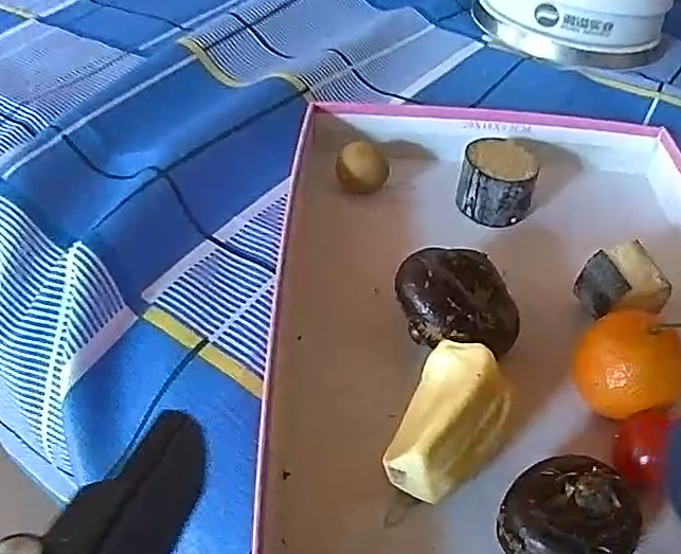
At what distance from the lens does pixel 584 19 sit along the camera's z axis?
15.68 inches

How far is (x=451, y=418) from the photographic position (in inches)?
7.10

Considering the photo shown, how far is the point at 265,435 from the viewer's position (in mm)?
184

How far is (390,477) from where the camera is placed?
0.19 metres

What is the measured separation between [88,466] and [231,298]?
0.287 feet

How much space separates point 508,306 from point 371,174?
0.315ft

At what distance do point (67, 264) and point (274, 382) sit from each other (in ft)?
0.36

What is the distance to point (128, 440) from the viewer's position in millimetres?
226

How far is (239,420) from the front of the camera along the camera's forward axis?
22.0 cm

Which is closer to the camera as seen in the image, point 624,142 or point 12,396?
point 12,396

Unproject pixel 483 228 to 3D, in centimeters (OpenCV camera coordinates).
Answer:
(6.4, -2.2, 28.9)

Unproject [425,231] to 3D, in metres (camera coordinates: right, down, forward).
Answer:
(0.037, -0.020, 0.287)

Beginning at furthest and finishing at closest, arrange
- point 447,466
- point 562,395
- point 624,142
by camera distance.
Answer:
point 624,142, point 562,395, point 447,466

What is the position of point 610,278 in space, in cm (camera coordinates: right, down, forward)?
(10.0, 0.1, 22.9)

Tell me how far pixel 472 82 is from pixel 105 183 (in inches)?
9.05

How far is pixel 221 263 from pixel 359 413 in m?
0.09

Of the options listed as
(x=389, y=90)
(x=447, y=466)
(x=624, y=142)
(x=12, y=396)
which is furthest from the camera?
(x=389, y=90)

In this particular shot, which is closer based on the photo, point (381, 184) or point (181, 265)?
point (181, 265)

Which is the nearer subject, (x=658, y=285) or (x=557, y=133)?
(x=658, y=285)

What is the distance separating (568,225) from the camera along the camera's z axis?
29.3 cm

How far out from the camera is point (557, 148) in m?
0.32

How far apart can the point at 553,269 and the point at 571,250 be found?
0.66 inches

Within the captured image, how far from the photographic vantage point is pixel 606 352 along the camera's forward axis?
20.4 centimetres
